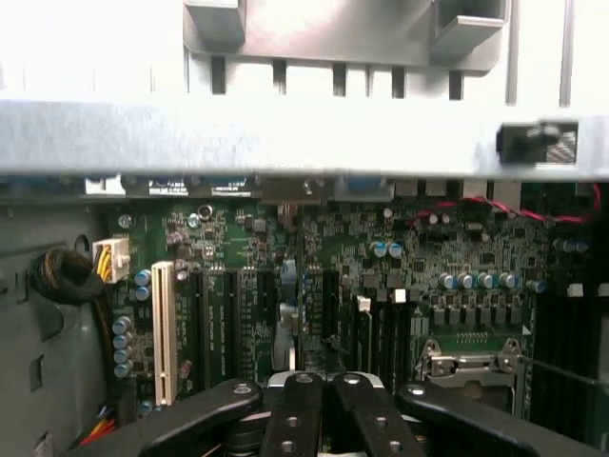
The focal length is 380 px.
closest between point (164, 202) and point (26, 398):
point (26, 398)
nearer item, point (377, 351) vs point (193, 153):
point (193, 153)
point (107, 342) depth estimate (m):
0.227
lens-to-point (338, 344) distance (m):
0.235
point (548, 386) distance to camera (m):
0.252
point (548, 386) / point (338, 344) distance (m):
0.150
